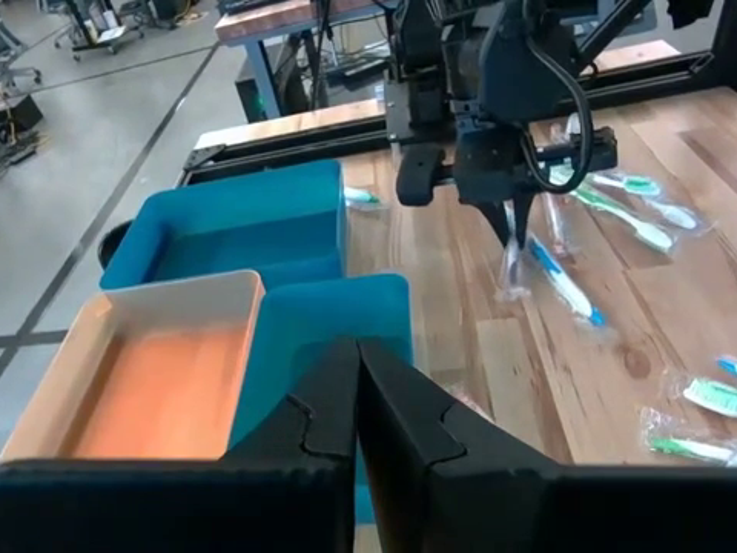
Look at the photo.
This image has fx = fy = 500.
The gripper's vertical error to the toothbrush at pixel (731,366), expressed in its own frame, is 12.0 centimetres down.
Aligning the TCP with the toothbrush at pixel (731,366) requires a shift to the right.
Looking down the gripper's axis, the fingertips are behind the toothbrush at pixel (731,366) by 21.1 centimetres.
